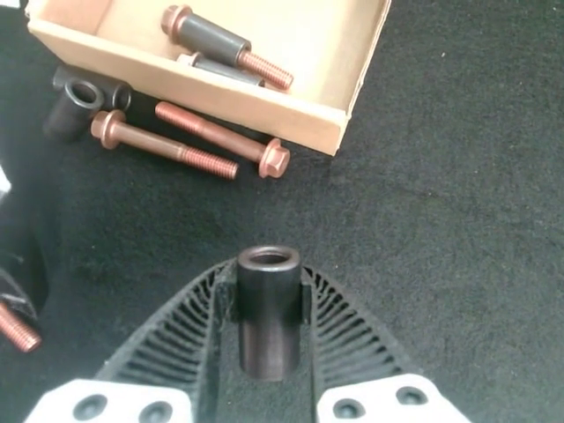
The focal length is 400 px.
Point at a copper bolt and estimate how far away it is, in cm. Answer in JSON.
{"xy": [108, 127], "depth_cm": 19.6}
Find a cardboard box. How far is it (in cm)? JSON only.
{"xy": [322, 40], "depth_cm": 22.2}
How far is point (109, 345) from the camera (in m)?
0.190
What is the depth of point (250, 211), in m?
0.203
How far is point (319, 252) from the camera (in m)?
0.199
